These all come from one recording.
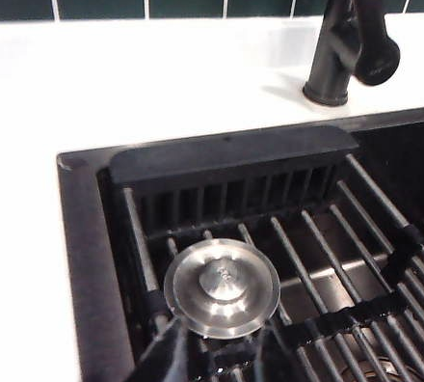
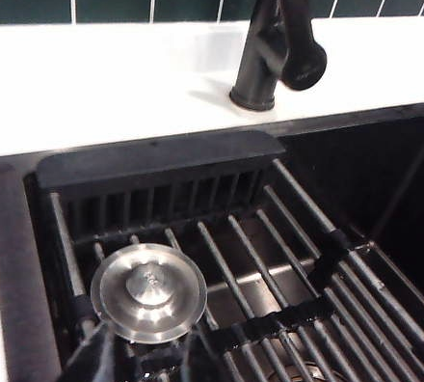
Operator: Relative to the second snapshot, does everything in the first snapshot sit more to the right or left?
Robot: Right
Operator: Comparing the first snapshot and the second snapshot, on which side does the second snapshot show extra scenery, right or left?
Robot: Right
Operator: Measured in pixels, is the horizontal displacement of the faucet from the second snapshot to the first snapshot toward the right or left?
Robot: Right
